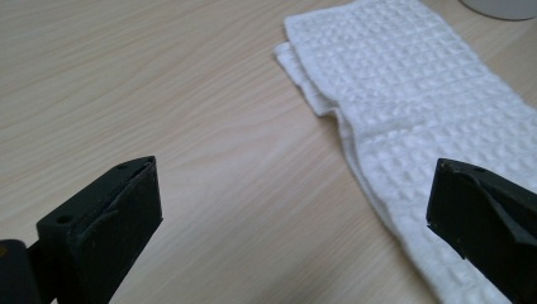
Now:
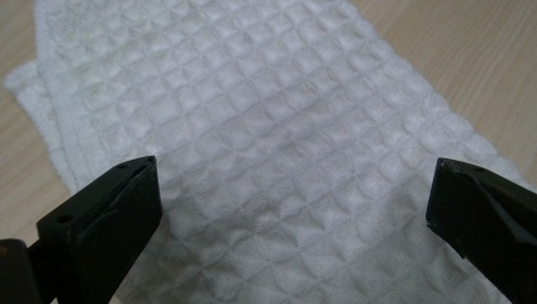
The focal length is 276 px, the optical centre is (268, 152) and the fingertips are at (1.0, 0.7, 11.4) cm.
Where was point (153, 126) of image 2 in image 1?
[356, 80]
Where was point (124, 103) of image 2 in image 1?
[339, 67]
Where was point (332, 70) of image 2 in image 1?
[453, 72]
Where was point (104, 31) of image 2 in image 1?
[324, 35]
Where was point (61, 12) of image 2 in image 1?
[300, 23]
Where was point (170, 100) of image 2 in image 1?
[363, 71]
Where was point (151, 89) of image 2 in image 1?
[352, 64]
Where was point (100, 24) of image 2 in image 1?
[321, 32]
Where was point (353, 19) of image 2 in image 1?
[467, 50]
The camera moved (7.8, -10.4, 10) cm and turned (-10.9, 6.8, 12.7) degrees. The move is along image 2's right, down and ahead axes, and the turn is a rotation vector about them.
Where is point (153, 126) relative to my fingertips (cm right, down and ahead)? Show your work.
In image 1: (356, 80)
Lens distortion: small
Without the rotation = (356, 80) rotated by (10.9, -6.8, -12.7) degrees = (302, 8)
Shift in x = 302 - 153 = 149 px
Pixels from centre = 302 - 268 = 34 px
Depth = (focal length * move right - pixels from centre * move ahead) / shift = (276 * 7.8 - 34 * 10) / 149 = (2152.8 - 340) / 149 = 1812.8 / 149 = 12.2 cm
Right of the camera = (x - centre x) * depth / focal length = (153 - 268) * 12.2 / 276 = -5.1 cm
Down from the camera = (y - centre y) * depth / focal length = (126 - 152) * 12.2 / 276 = -1.1 cm
Offset = (right, down, depth) - fingertips = (-5.1, -1.1, 12.2) - (1.0, 0.7, 11.4) = (-6.1, -1.8, 0.8) cm
Between the fingers? no
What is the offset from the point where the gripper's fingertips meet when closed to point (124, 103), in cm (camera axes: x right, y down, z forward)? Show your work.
In image 1: (339, 67)
Lens distortion: small
Without the rotation = (339, 67) rotated by (10.9, -6.8, -12.7) degrees = (282, -3)
Shift in x = 282 - 124 = 158 px
Pixels from centre = 282 - 268 = 14 px
Depth = (focal length * move right - pixels from centre * move ahead) / shift = (276 * 7.8 - 14 * 10) / 158 = (2152.8 - 140) / 158 = 2012.8 / 158 = 12.7 cm
Right of the camera = (x - centre x) * depth / focal length = (124 - 268) * 12.7 / 276 = -6.6 cm
Down from the camera = (y - centre y) * depth / focal length = (103 - 152) * 12.7 / 276 = -2.3 cm
Offset = (right, down, depth) - fingertips = (-6.6, -2.3, 12.7) - (1.0, 0.7, 11.4) = (-7.6, -3.0, 1.3) cm
Between the fingers? no
